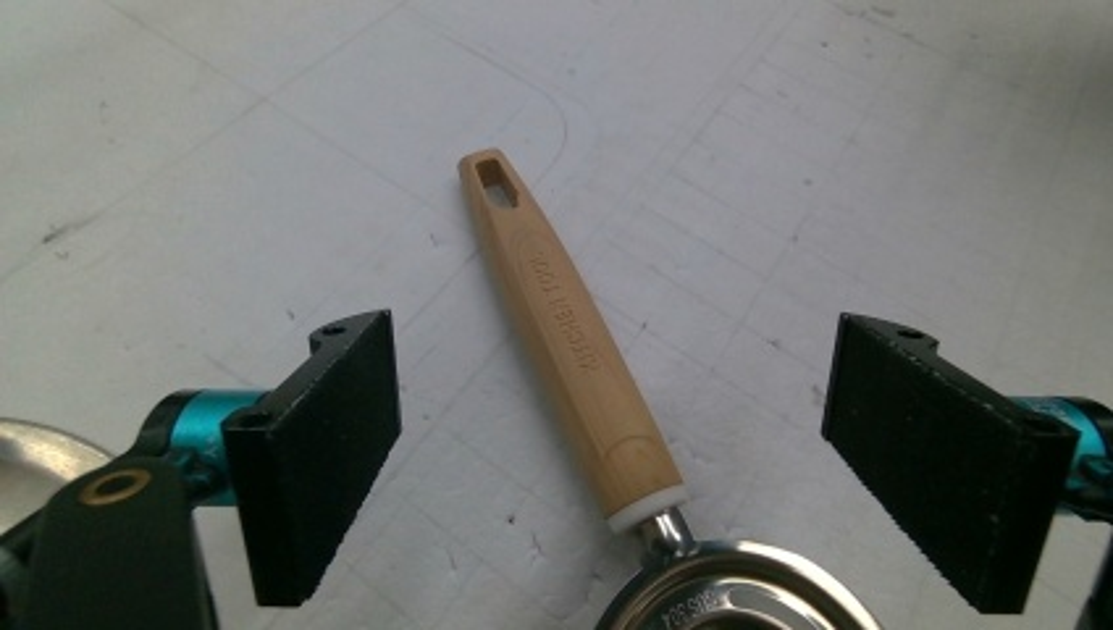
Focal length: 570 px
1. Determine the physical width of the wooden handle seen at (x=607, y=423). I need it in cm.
2.1
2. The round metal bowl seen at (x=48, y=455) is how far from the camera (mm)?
138
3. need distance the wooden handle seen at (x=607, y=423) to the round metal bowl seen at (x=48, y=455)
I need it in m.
0.137
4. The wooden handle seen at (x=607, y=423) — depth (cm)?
13.7
